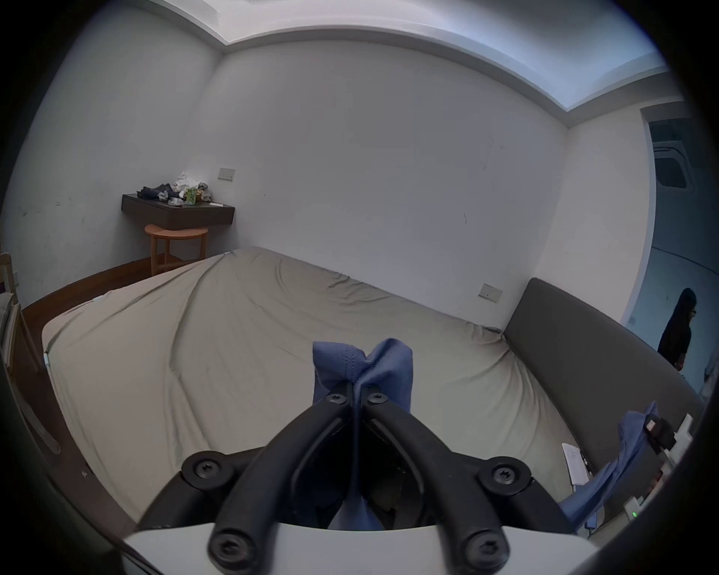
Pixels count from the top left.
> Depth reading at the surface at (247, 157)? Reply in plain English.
The depth is 4.2 ft.
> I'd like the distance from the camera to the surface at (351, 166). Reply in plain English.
It's 4.1 ft away.
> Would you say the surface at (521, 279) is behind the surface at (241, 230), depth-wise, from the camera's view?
No
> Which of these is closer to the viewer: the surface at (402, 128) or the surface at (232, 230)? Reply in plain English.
I'd say the surface at (402, 128).
